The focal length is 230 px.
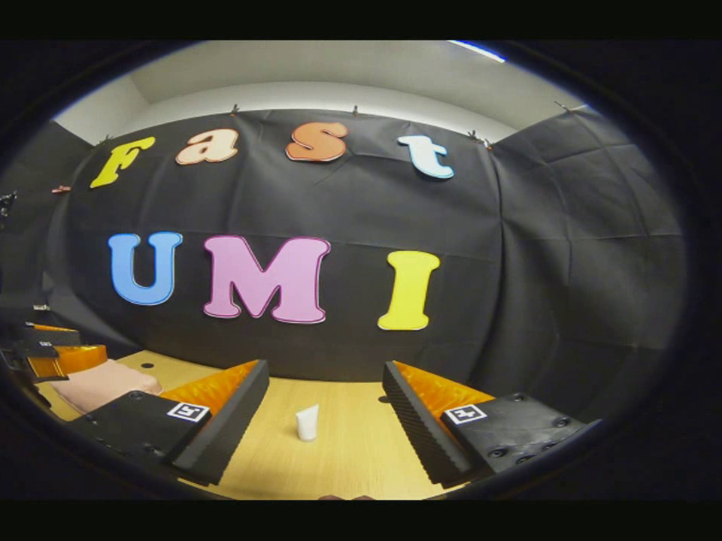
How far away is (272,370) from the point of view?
0.640 meters

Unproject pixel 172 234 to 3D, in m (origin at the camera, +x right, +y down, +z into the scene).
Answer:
(-0.594, -0.152, 0.531)

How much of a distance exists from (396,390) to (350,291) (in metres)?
0.555

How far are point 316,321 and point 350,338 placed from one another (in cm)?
12.3

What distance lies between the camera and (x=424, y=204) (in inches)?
27.57

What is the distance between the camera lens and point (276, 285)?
619 mm

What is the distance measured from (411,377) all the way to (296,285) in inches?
21.86

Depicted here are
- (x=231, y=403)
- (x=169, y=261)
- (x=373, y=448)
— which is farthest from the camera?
(x=169, y=261)

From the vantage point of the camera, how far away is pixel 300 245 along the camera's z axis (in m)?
0.625

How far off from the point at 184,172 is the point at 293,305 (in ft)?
2.149

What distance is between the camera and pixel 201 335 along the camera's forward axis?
585 mm

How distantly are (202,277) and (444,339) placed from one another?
84.1 centimetres

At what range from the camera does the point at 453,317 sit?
73.1 cm

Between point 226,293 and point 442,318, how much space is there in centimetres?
70.1

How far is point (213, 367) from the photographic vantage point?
1.975 feet

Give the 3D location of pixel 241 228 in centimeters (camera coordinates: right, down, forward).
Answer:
(-34.8, -14.9, 59.7)

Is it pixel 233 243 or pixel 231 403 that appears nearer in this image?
pixel 231 403

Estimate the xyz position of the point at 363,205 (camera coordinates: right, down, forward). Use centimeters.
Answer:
(1.3, -22.3, 66.4)

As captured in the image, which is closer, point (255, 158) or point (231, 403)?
point (231, 403)

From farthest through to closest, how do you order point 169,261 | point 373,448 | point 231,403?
1. point 169,261
2. point 373,448
3. point 231,403

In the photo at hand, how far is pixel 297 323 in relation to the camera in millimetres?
641

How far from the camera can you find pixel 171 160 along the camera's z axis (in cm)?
46.2
